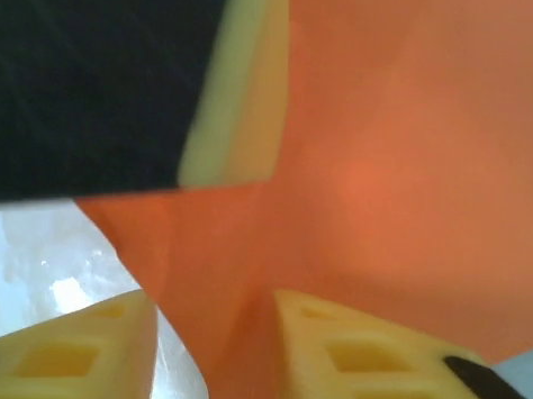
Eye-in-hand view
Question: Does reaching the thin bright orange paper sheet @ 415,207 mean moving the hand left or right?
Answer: right

